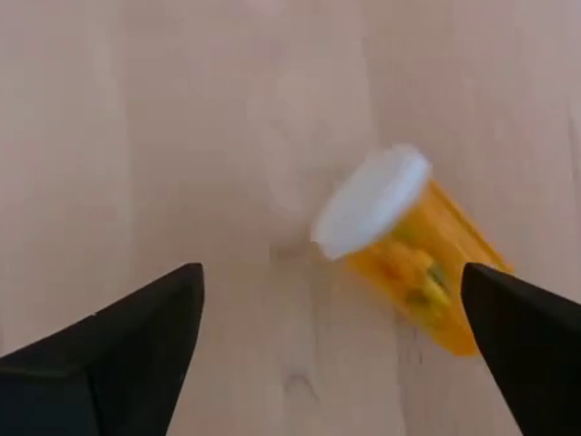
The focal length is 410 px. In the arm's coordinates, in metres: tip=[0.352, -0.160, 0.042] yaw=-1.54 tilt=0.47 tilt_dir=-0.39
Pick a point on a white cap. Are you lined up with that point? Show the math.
White cap: pixel (336, 235)
Going straight down, the gripper lands at: (294, 263)
Gap right in the image ≈ 0.009 m
Gap up in the image ≈ 0.011 m
Image right, in the arm's axes = (cos(yaw), sin(yaw)) = (cos(-1.54), sin(-1.54)) = (0.031, -1.000)
Image up, in the arm's axes = (-sin(yaw), cos(yaw)) = (1.000, 0.031)
Move = gap right × image right + gap up × image up = 0.009 × (0.031, -1.000) + 0.011 × (1.000, 0.031) = (0.011, -0.009) m
Target = tip + move = (0.352, -0.160) + (0.011, -0.009) = (0.363, -0.169) m
Length of the move = √(0.011² + (-0.009)²) = 0.014 m
Lined up (within 0.02 m)? 0.014 < 0.02, so yes
